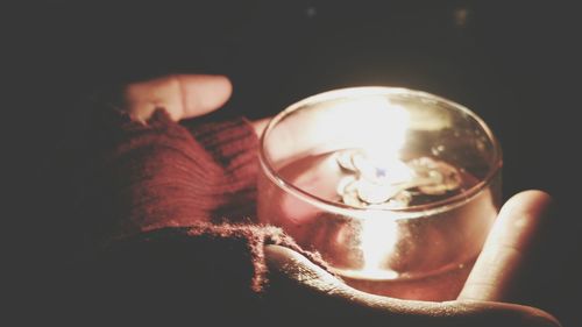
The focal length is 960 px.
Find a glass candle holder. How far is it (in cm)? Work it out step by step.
Location: (383, 186)
Edge pixels: (262, 142), (490, 226)
Apparent size = √((490 - 262)² + (226 - 142)²) = 243 px
Real size ≈ 8.3 cm
Depth = focal length · real size / apparent size = 960 · 8.3 / 243 = 32.8 cm
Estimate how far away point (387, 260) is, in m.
0.299
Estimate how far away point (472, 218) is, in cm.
30.1
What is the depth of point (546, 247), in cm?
29.2
